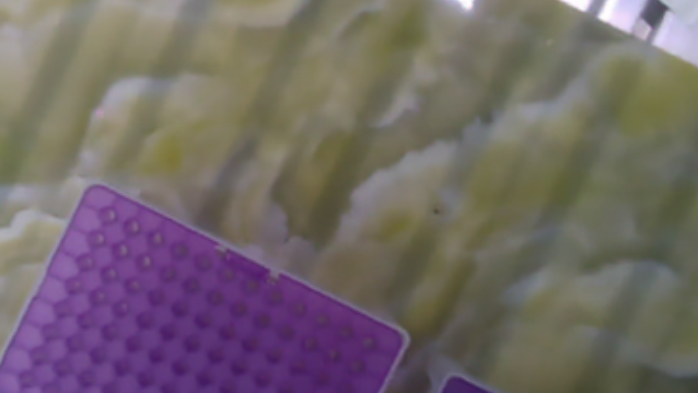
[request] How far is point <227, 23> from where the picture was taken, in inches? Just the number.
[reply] 13
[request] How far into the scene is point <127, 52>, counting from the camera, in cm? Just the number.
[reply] 33
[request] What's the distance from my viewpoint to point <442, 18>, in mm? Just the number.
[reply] 336
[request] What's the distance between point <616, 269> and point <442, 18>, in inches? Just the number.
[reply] 5
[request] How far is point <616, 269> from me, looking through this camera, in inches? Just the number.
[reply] 13
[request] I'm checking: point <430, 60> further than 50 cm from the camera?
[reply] Nope.
